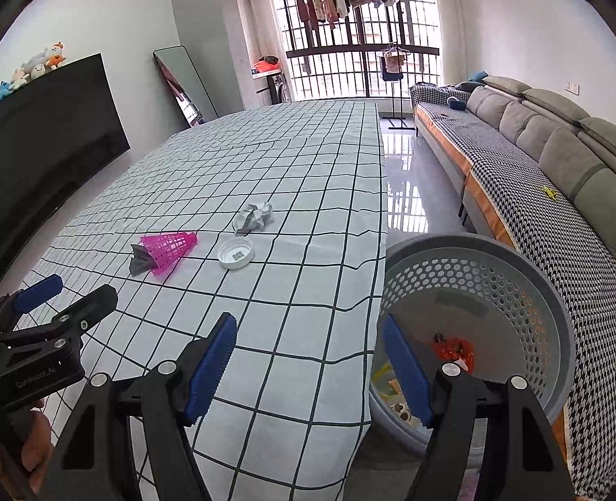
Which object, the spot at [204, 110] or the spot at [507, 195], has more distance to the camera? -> The spot at [204, 110], I'd say.
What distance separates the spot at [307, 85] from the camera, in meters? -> 3.3 meters, roughly.
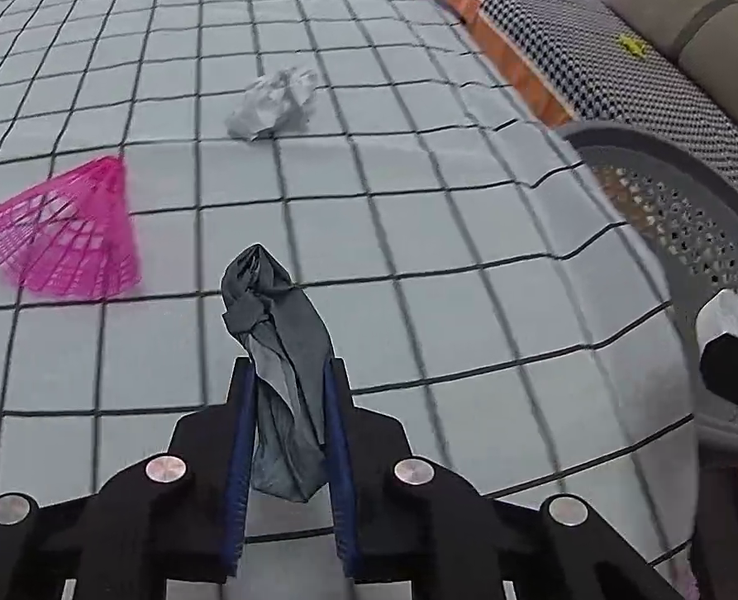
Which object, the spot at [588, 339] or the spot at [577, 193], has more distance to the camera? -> The spot at [577, 193], I'd say.
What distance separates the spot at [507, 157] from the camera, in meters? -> 0.3 meters, roughly.
